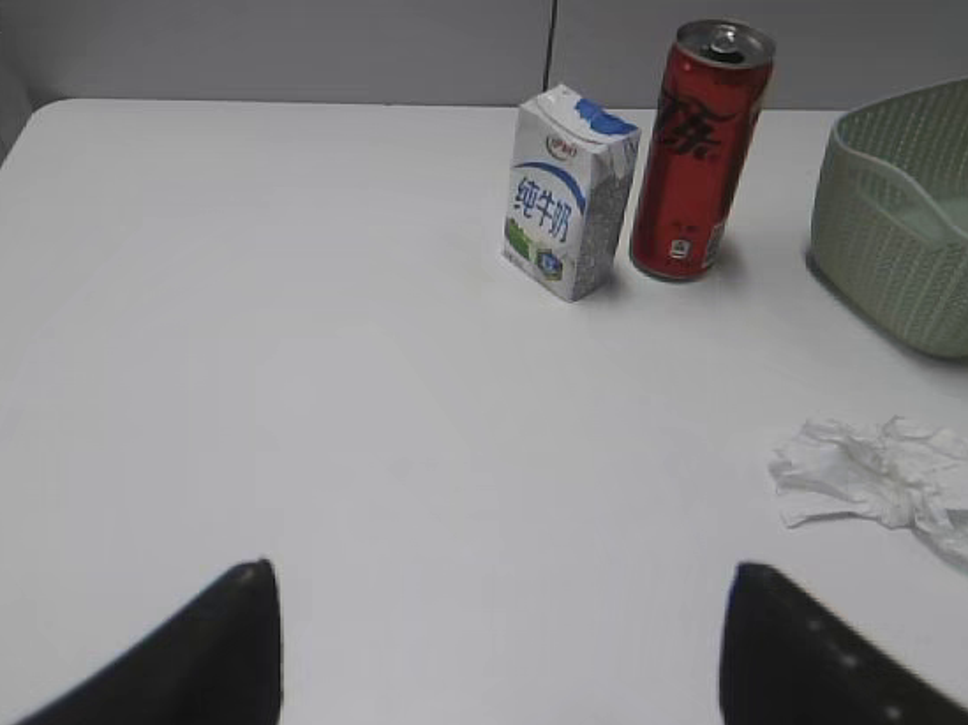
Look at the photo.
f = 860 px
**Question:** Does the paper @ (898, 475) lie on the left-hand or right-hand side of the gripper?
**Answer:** right

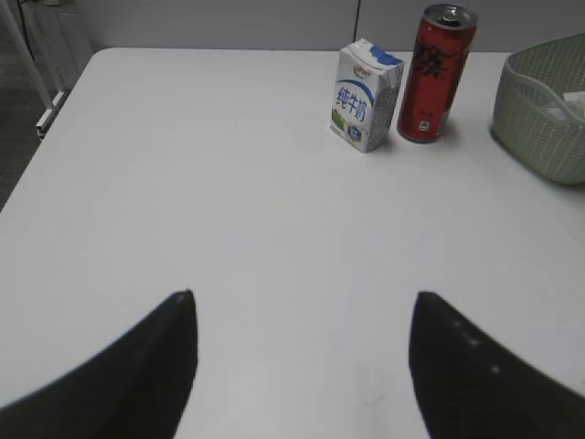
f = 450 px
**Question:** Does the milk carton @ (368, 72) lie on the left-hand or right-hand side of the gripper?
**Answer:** right

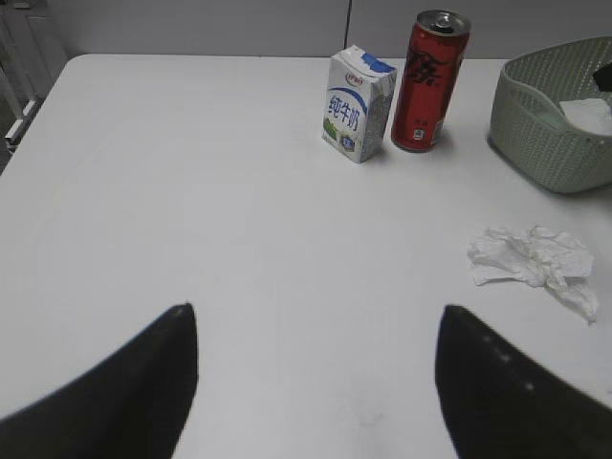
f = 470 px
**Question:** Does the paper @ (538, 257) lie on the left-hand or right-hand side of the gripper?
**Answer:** right

